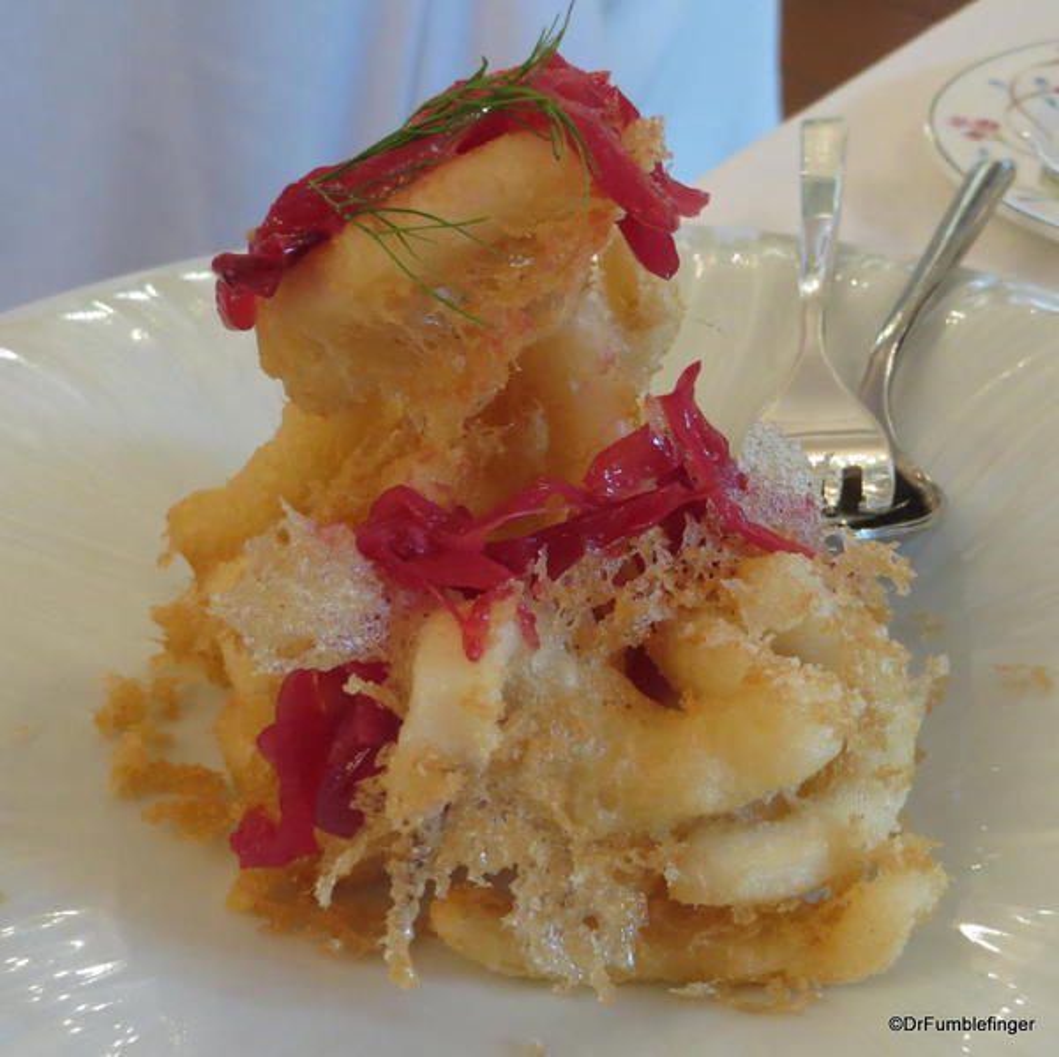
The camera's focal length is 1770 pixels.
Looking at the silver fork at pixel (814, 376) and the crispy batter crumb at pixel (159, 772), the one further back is the silver fork.
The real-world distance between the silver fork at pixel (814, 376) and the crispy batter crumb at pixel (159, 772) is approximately 15.2 cm.
